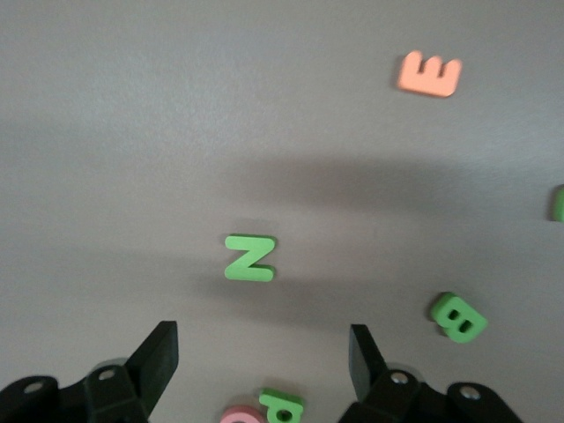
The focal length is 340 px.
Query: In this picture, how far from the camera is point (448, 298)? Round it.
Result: About 22 cm.
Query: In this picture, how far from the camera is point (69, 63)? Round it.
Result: About 21 cm.
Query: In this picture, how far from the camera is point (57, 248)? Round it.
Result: About 23 cm.
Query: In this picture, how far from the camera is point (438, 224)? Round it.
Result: About 22 cm.
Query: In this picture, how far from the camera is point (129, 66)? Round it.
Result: About 21 cm.
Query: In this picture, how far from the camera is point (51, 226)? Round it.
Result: About 23 cm.
